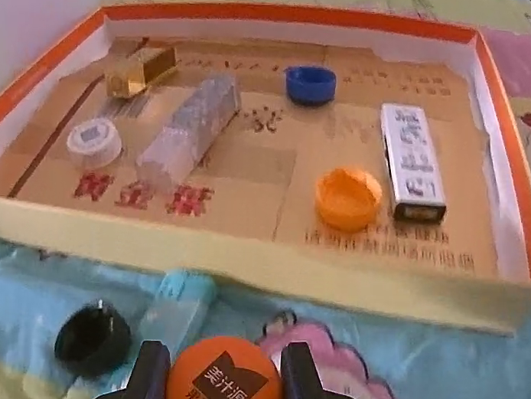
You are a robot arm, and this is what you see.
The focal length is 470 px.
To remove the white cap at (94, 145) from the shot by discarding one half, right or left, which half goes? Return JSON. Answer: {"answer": "left"}
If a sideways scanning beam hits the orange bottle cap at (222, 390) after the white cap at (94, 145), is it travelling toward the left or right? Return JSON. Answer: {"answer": "right"}
